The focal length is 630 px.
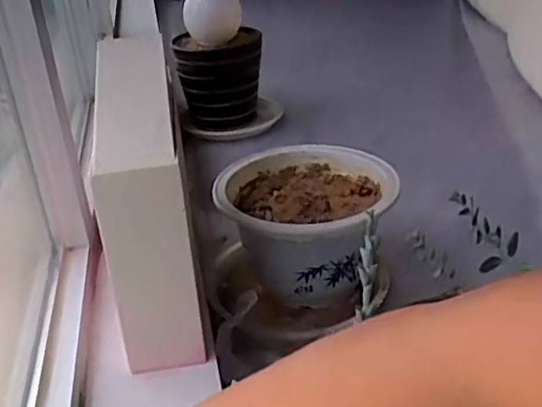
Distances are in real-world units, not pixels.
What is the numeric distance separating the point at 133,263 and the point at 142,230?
0.036 meters

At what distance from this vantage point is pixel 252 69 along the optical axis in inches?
63.39

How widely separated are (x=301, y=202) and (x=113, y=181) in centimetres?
44.0

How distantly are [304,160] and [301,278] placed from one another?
232mm

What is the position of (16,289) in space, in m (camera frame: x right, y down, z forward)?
(-0.328, 0.111, 0.794)

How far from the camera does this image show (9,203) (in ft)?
2.476

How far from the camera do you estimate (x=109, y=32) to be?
6.720 feet

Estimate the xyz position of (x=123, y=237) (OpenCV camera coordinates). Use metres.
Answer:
(-0.135, 0.031, 0.568)

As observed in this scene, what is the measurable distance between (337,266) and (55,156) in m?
0.396

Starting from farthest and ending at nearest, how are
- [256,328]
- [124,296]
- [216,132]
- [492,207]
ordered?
1. [216,132]
2. [492,207]
3. [256,328]
4. [124,296]

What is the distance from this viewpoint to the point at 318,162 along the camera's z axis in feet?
3.342

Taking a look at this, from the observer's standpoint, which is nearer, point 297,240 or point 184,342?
point 184,342

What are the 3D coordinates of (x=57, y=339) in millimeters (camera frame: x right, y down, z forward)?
(-222, 142, 642)

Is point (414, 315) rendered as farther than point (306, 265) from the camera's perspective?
No

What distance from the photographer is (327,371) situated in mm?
315

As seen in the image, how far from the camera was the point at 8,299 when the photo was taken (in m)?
0.795

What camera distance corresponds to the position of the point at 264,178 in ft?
3.273

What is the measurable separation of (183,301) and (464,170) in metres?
0.932

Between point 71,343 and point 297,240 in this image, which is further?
point 297,240

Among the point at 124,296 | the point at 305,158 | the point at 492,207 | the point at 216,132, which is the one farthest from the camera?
the point at 216,132

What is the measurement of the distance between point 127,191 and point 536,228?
3.446 ft

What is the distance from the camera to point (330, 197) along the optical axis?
3.152 feet

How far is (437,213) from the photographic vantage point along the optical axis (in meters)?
1.470
